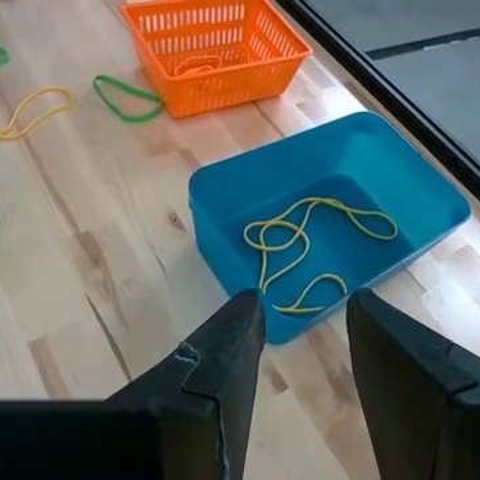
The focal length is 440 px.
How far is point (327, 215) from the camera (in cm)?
37.8
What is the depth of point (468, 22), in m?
2.49
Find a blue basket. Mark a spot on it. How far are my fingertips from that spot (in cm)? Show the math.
Where the fingertips would meet: at (312, 310), depth ≈ 10.9 cm
Blue basket: at (234, 254), depth ≈ 26.5 cm
Forward = object depth - fingertip depth = 26.5 - 10.9 = 15.6 cm
Right of the fingertips ≈ -3.2 cm
Down from the fingertips ≈ -0.8 cm
Distance = sqrt(forward^2 + right^2 + down^2) = sqrt(15.6^2 + (-3.2)^2 + (-0.8)^2) = 15.9 cm
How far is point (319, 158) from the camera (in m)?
0.37
